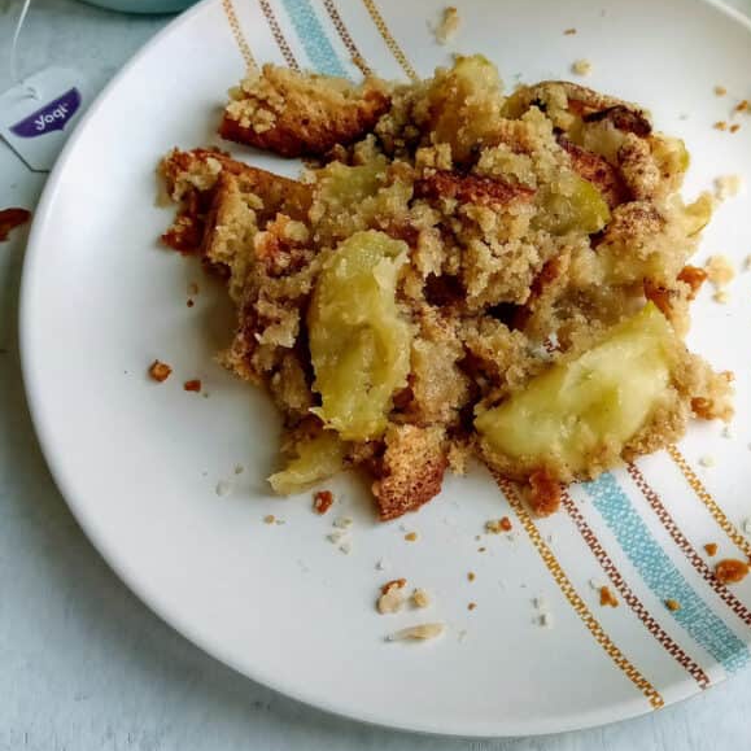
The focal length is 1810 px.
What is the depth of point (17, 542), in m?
0.407
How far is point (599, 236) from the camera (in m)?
0.414
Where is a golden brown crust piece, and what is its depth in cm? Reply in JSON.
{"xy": [300, 112], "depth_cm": 43.5}
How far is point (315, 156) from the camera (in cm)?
44.2
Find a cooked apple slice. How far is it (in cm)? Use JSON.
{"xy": [358, 335], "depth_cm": 39.6}
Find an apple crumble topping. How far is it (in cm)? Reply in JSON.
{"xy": [452, 276], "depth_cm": 40.8}
